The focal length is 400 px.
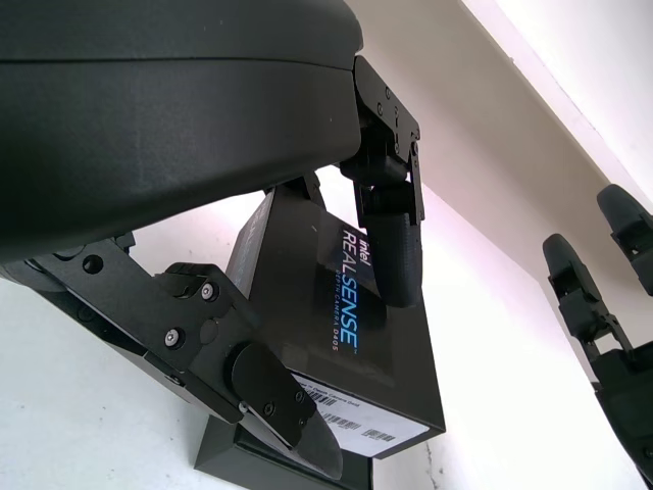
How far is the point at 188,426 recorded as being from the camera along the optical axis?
185 millimetres

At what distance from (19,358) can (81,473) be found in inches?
1.98

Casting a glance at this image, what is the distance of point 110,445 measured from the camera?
16.0cm

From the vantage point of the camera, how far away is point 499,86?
19.86 inches

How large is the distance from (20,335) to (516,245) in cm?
67.7

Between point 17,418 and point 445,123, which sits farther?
point 445,123

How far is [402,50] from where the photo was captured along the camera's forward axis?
1.578 feet

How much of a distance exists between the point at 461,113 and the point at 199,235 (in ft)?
1.37

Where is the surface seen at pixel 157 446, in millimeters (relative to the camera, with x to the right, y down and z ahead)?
(-73, 88, 171)

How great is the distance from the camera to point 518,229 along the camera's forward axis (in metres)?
0.65

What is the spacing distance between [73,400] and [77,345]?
23 mm

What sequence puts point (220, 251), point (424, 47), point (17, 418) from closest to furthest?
1. point (17, 418)
2. point (220, 251)
3. point (424, 47)

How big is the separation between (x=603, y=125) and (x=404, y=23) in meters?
0.33

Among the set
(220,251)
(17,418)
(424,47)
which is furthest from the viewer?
(424,47)

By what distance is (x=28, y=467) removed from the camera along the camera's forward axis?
0.460 ft

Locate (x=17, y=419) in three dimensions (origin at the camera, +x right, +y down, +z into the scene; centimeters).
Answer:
(-11.4, 6.5, 14.6)

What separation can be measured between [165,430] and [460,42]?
1.615ft

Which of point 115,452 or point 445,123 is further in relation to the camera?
point 445,123

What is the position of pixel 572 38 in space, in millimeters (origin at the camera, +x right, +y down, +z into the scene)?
(305, -251, 490)

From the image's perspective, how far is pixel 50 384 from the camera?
0.518 ft

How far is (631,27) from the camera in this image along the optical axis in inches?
19.05

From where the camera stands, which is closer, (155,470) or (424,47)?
(155,470)

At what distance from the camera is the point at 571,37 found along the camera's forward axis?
1.607 feet
